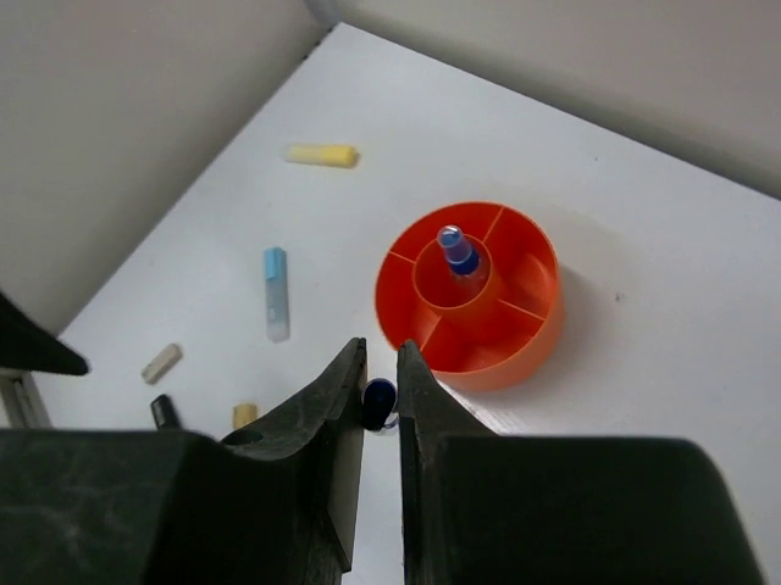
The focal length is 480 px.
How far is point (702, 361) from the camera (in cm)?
37.6
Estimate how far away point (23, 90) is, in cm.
56.2
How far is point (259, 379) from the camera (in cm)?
53.1
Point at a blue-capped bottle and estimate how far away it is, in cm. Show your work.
Pixel: (467, 267)
Edge pixels: (449, 266), (478, 255)
Span in the image = √((478 - 449)² + (266 - 255)²) = 31 px
Physical span ≈ 2.3 cm
Depth = focal length · physical span / span in the image = 480 · 2.3 / 31 = 35.6 cm
